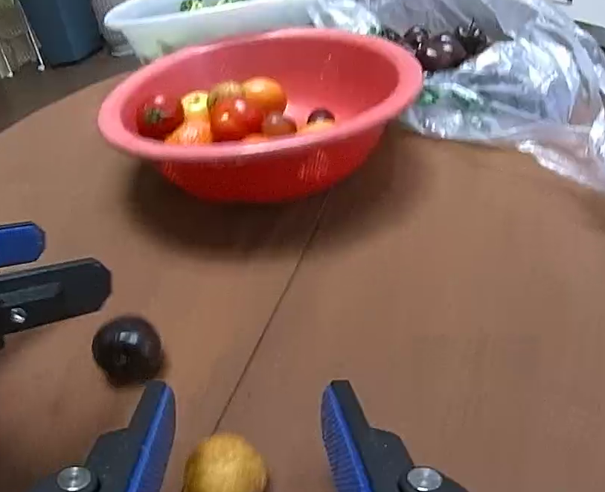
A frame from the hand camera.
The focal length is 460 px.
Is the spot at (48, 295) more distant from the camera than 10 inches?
nope
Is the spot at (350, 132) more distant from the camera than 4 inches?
yep
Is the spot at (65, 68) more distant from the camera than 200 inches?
nope
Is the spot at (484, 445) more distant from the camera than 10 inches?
nope
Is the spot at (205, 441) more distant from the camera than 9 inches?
nope
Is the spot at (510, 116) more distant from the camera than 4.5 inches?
yep
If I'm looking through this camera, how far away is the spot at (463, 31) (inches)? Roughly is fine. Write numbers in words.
fourteen inches
